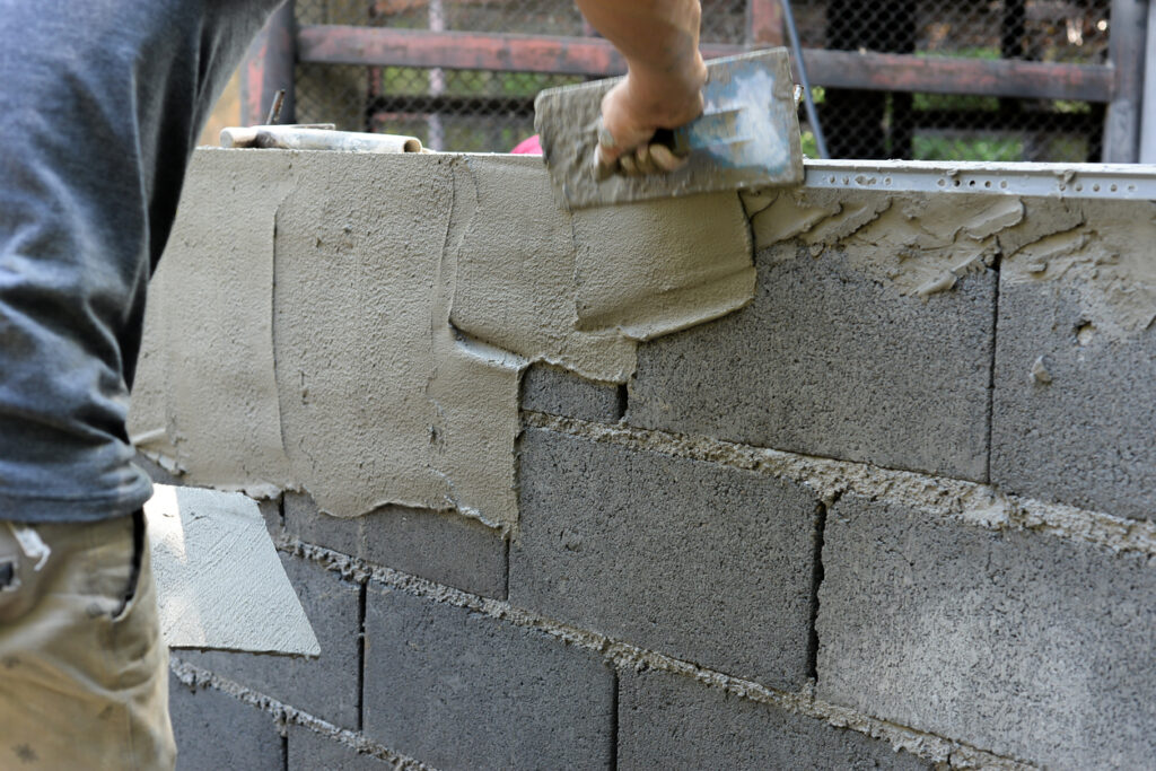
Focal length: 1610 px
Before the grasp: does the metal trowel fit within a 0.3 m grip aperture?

Yes

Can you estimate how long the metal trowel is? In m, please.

Roughly 0.25 m

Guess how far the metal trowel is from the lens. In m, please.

Roughly 1.60 m

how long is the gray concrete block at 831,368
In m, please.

Roughly 0.35 m

